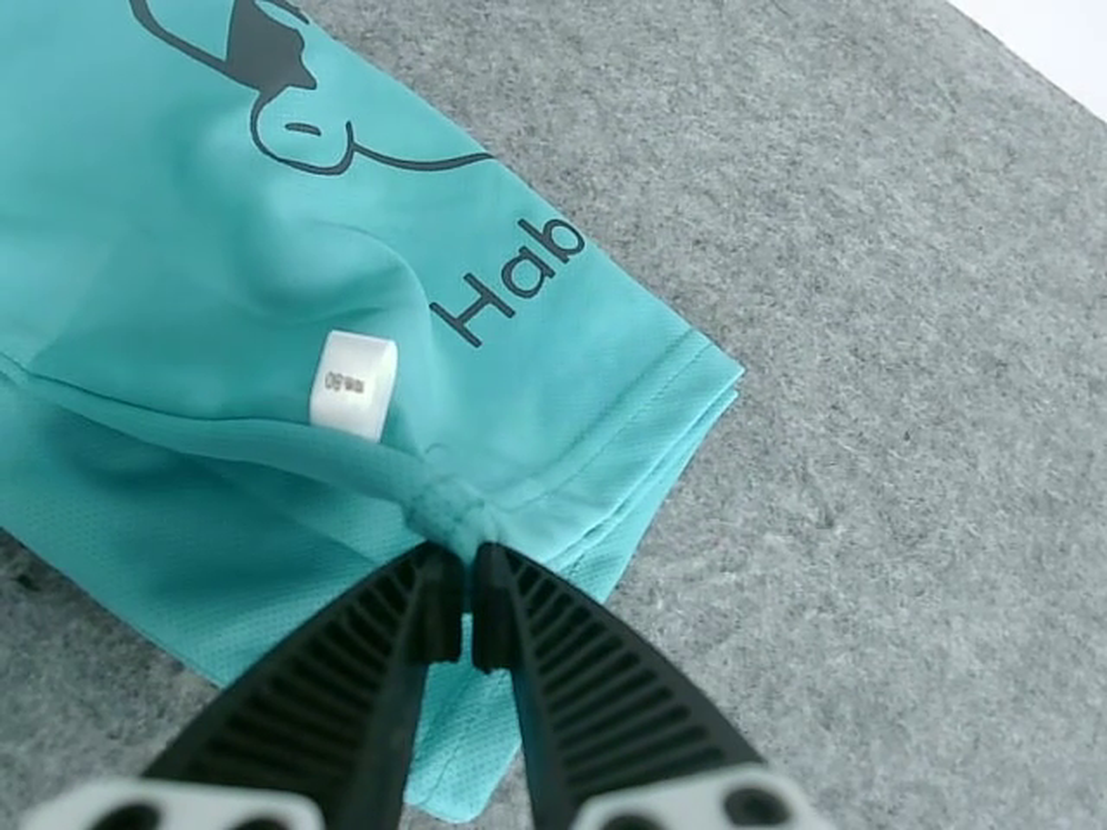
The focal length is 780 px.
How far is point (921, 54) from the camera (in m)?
0.329
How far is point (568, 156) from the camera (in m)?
0.256
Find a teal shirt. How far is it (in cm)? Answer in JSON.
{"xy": [229, 194], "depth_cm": 17.7}
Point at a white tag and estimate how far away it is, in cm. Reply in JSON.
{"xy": [355, 379], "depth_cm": 15.3}
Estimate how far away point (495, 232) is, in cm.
20.0
